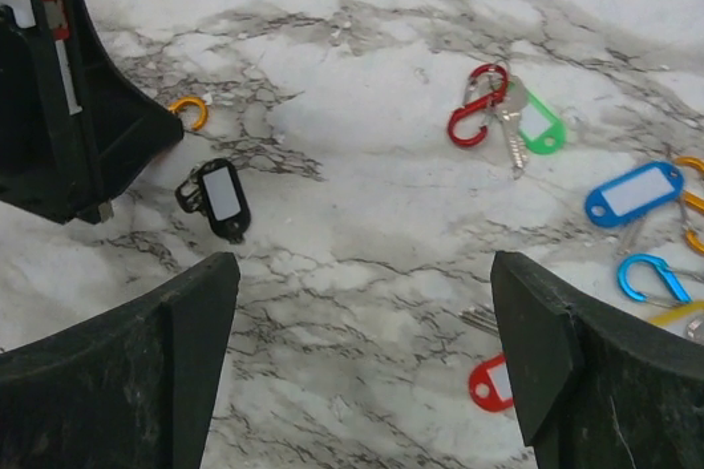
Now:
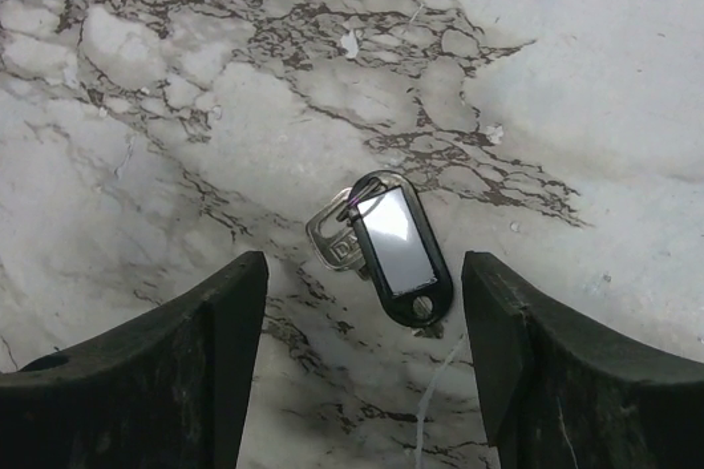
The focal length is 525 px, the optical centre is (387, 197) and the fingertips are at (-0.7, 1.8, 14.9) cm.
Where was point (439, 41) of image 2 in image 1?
[254, 94]
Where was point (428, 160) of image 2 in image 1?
[244, 153]
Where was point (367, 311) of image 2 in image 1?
[204, 233]
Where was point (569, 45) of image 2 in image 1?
[320, 93]
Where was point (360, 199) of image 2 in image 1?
[204, 173]
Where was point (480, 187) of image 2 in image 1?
[270, 165]
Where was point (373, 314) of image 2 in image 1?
[208, 234]
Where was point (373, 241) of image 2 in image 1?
[209, 193]
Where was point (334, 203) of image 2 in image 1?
[190, 177]
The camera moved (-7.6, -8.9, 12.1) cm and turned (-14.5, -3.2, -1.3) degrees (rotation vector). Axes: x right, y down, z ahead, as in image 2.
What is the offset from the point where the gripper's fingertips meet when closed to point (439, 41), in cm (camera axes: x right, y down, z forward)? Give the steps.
In image 1: (254, 94)
Lens distortion: small
Without the rotation = (254, 94) rotated by (14.5, 3.2, 1.3) degrees = (279, -55)
Parallax in x = 279 − 439 = -160 px
Pixels from centre = 279 − 387 = -108 px
Depth = (focal length × move right − pixels from centre × move ahead) / parallax = (525 × (-7.6) − (-108) × 12.1) / (-160) = (-3990 − (-1306.8)) / (-160) = -2683.2 / (-160) = 16.8 cm
Right of the camera = (x − centre x) × depth / focal length = (439 − 387) × 16.8 / 525 = 1.7 cm
Down from the camera = (y − centre y) × depth / focal length = (41 − 197) × 16.8 / 525 = -5.0 cm
From the fingertips = (right, down, depth) − fingertips = (1.7, -5.0, 16.8) − (-0.7, 1.8, 14.9) = (2.4, -6.8, 1.9) cm
Between the fingers? no
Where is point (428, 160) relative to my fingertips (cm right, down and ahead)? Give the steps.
In image 1: (244, 153)
Lens distortion: small
Without the rotation = (244, 153) rotated by (14.5, 3.2, 1.3) degrees = (271, 12)
Parallax in x = 271 − 428 = -157 px
Pixels from centre = 271 − 387 = -116 px
Depth = (focal length × move right − pixels from centre × move ahead) / parallax = (525 × (-7.6) − (-116) × 12.1) / (-157) = (-3990 − (-1403.6)) / (-157) = -2586.4 / (-157) = 16.5 cm
Right of the camera = (x − centre x) × depth / focal length = (428 − 387) × 16.5 / 525 = 1.3 cm
Down from the camera = (y − centre y) × depth / focal length = (160 − 197) × 16.5 / 525 = -1.2 cm
From the fingertips = (right, down, depth) − fingertips = (1.3, -1.2, 16.5) − (-0.7, 1.8, 14.9) = (2.0, -3.0, 1.6) cm
Between the fingers? no
